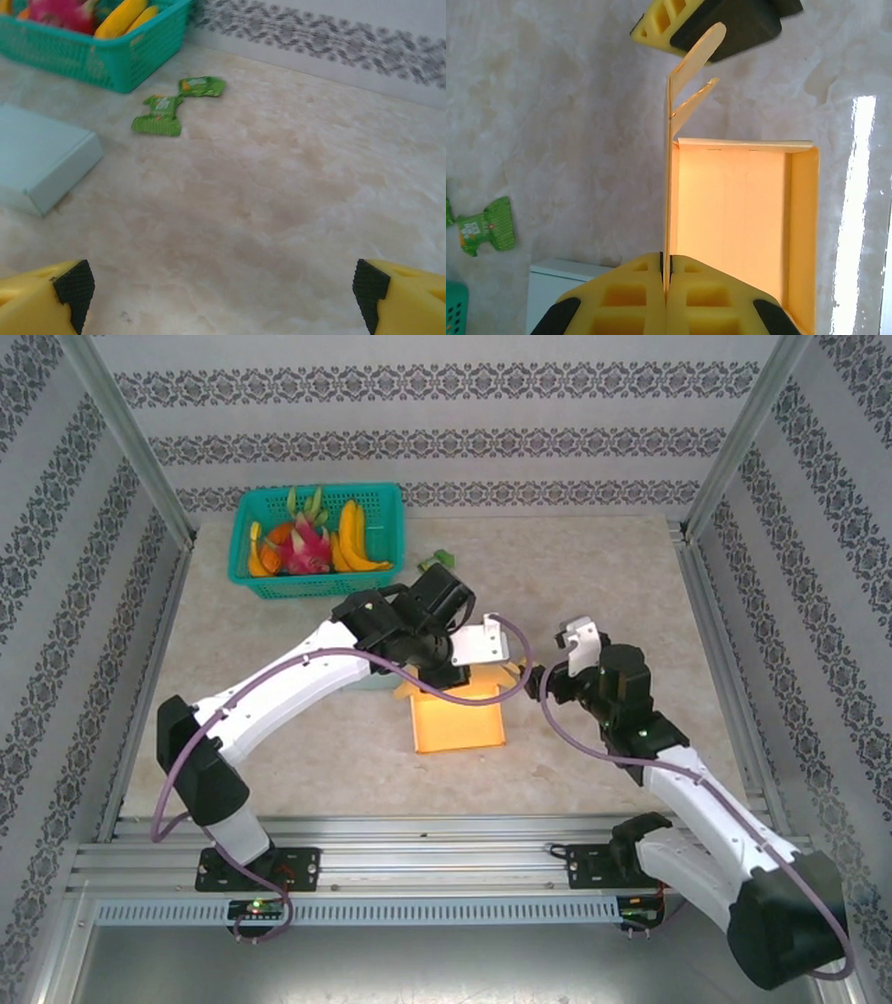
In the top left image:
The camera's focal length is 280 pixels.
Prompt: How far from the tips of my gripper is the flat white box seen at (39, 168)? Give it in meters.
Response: 0.280 metres

